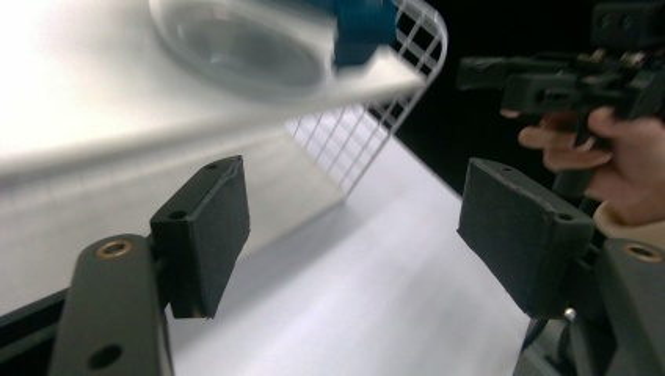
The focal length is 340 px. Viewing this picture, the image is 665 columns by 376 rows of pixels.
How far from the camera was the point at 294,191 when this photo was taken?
438 mm

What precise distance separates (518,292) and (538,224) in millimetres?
19

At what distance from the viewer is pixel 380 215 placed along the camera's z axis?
50.9 centimetres

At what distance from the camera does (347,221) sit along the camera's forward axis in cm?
46.9

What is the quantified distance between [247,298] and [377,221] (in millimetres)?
230

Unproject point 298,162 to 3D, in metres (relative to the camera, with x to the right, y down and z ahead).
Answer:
(-0.048, -0.037, 0.481)

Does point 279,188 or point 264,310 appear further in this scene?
point 279,188

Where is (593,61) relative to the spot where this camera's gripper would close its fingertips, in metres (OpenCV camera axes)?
(0.192, -0.100, 0.149)

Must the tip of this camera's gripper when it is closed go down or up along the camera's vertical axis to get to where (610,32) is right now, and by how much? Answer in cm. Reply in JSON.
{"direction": "up", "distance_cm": 12.1}

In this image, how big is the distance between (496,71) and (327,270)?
0.268 metres

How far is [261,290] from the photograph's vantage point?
0.345 metres

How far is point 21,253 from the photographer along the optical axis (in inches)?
10.36

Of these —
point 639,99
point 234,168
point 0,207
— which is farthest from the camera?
point 0,207

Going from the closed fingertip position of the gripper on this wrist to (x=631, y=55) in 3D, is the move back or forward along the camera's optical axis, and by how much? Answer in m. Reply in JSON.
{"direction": "forward", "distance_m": 0.134}

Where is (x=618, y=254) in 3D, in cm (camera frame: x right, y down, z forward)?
(5.6, 1.3, 6.6)

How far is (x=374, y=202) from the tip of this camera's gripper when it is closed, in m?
0.414

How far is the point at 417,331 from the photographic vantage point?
1.310ft

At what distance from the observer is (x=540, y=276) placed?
0.077 metres

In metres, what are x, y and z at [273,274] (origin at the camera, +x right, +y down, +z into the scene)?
(-0.063, 0.093, 0.363)

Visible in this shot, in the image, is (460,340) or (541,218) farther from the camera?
(460,340)

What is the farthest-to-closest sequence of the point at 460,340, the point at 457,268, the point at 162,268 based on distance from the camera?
the point at 457,268 > the point at 460,340 > the point at 162,268

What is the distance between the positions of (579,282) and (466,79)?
0.249 meters

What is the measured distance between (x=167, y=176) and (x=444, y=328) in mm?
374

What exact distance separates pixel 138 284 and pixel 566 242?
0.086 metres

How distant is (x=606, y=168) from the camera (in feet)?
0.992

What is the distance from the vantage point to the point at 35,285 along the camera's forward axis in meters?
0.253
